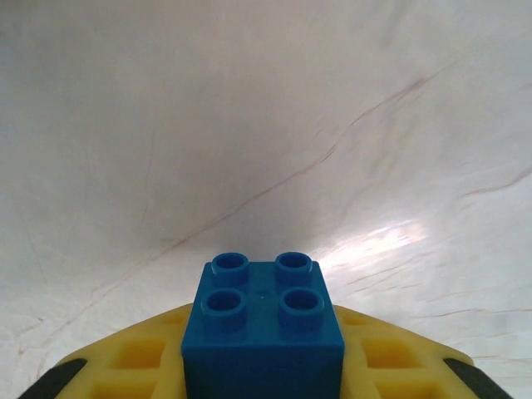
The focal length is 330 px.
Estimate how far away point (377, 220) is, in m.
0.118
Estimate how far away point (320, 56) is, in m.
0.102
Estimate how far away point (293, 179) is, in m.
0.112
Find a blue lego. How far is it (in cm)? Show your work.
Location: (263, 337)
Edge pixels: (187, 325), (338, 325)
Span in the image = 338 - 187 = 151 px
Real span ≈ 3.2 cm
Distance = focal length · real span / span in the image = 330 · 3.2 / 151 = 7.0 cm
